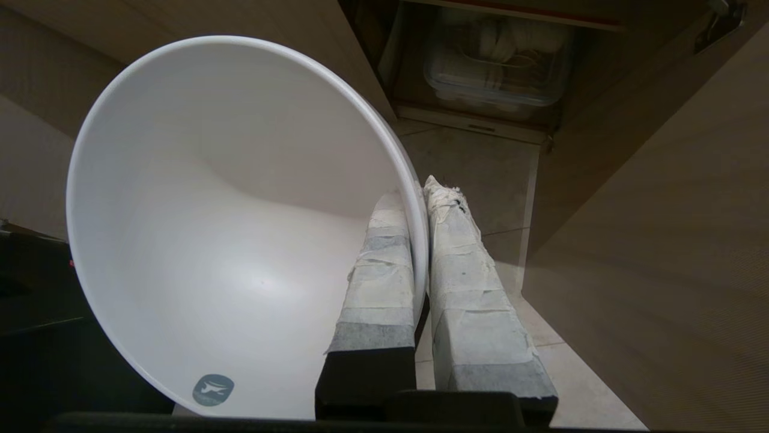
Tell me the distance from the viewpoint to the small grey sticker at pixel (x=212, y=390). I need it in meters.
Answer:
around 0.137 metres
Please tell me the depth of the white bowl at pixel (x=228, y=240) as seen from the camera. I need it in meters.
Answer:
around 0.168 metres
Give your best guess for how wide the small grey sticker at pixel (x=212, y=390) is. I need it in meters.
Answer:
around 0.012 metres
